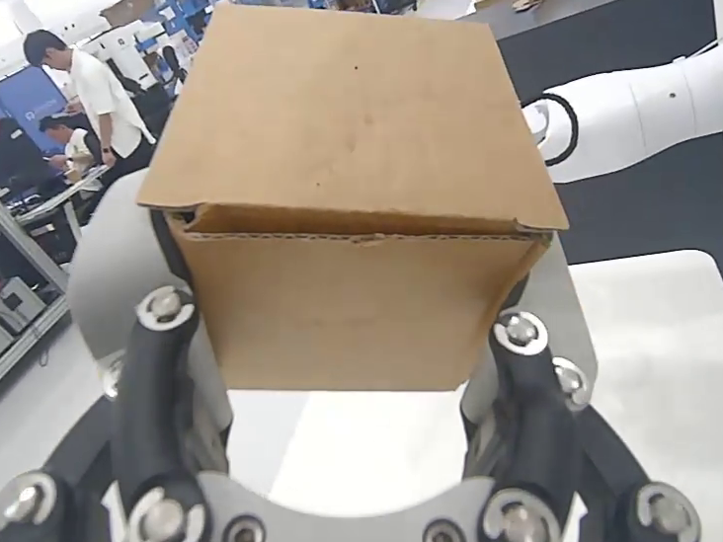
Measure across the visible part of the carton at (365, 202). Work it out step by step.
Actual size ≈ 8.5 cm
Endpoints: (139, 192), (564, 212)
Size in the image = √((564 - 139)² + (212 - 192)²) = 425 px
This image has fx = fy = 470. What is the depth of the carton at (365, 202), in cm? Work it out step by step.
Distance from the camera = focal length · actual size / size in the image = 470 · 8.5 / 425 = 9.4 cm
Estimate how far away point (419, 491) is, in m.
0.565
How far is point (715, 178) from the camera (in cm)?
112.3
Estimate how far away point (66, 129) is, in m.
3.921
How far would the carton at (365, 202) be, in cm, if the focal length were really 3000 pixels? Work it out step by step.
Distance from the camera = focal length · actual size / size in the image = 3000 · 8.5 / 425 = 60.0 cm
